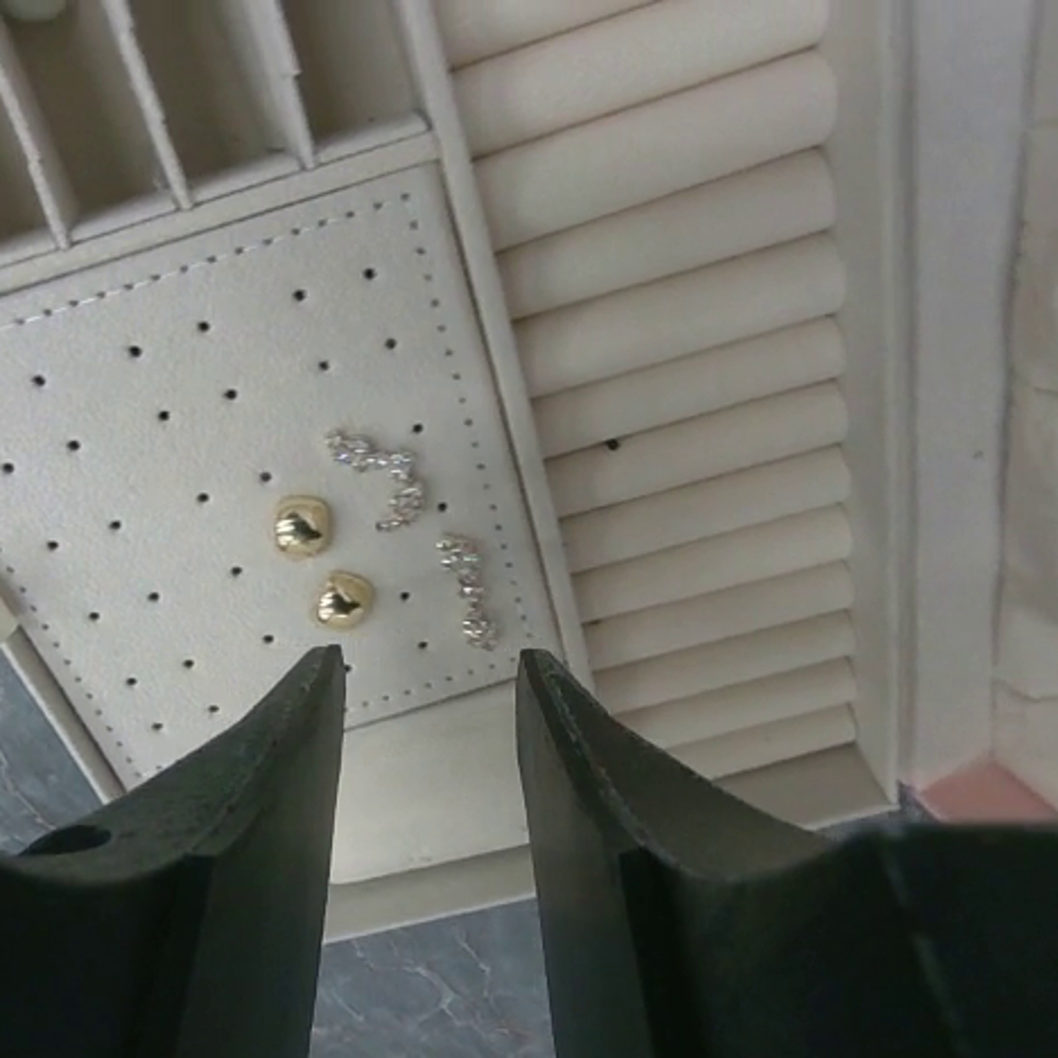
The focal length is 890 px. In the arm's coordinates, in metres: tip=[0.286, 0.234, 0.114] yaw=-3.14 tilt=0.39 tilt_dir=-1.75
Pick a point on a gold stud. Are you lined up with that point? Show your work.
Gold stud: pixel (347, 597)
Spot straight below the gripper: (420, 588)
Gap right in the image: about -0.014 m
Gap up in the image: about -0.001 m
Image right, in the arm's axes = (cos(yaw), sin(yaw)) = (cos(-3.14), sin(-3.14)) = (-1.000, -0.002)
Image up, in the arm's axes = (-sin(yaw), cos(yaw)) = (0.002, -1.000)
Move = gap right * image right + gap up * image up = -0.014 * (-1.000, -0.002) + (-0.001) * (0.002, -1.000) = (0.014, 0.001) m
Goal = tip + move = (0.286, 0.234) + (0.014, 0.001) = (0.300, 0.235) m
Distance to move = sqrt(0.014^2 + 0.001^2) = 0.014 m
Lined up (within 0.02 m)? 0.014 < 0.02, so yes
